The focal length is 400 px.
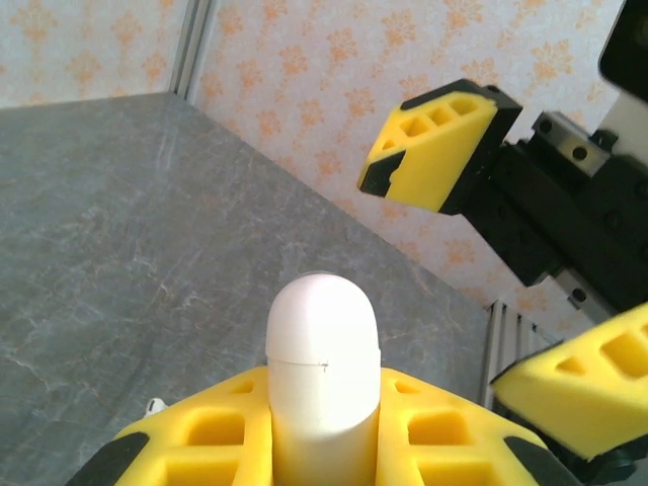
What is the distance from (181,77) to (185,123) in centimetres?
14.3

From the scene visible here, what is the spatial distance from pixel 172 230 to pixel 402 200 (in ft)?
1.22

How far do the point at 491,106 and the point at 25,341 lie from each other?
1.203 feet

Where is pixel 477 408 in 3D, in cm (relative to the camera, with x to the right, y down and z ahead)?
(2.8, 2.9, 7.0)

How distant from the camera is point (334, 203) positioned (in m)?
0.76

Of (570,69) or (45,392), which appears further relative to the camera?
(570,69)

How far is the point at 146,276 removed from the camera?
413 millimetres

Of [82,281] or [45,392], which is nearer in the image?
[45,392]

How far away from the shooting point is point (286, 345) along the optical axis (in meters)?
0.07

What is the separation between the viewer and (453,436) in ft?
0.23

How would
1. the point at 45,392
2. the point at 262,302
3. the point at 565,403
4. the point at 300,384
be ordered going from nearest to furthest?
the point at 300,384 → the point at 565,403 → the point at 45,392 → the point at 262,302

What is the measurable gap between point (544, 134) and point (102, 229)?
427mm

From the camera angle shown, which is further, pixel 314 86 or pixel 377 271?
pixel 314 86

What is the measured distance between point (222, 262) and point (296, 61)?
408 millimetres

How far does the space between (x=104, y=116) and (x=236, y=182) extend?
22.0cm

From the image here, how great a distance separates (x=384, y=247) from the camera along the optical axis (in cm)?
66.4

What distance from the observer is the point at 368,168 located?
6.02 inches

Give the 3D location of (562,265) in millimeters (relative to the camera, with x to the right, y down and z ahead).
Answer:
(108, 10, 176)

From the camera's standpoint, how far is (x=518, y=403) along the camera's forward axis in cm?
10.8

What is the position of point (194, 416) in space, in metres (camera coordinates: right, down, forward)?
(-0.021, 0.030, 0.068)

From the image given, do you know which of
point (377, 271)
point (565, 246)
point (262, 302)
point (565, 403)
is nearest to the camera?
point (565, 403)

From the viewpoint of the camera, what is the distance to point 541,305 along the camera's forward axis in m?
0.67

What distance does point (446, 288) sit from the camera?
655mm
